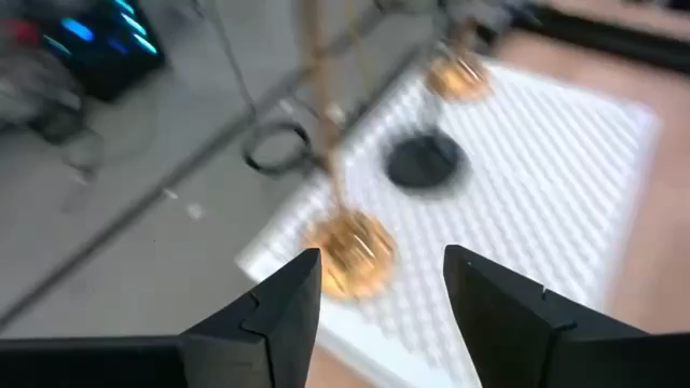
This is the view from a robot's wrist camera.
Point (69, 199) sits 1.57 meters from the camera.
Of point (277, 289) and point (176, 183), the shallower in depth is point (277, 289).
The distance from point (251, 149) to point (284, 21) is 1.12 meters.
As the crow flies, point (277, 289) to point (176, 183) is 1.68 meters.
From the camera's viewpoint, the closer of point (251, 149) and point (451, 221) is point (451, 221).
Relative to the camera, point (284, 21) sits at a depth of 2.28 meters.
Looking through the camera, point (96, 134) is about 1.81 meters away.
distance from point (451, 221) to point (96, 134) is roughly 2.11 meters
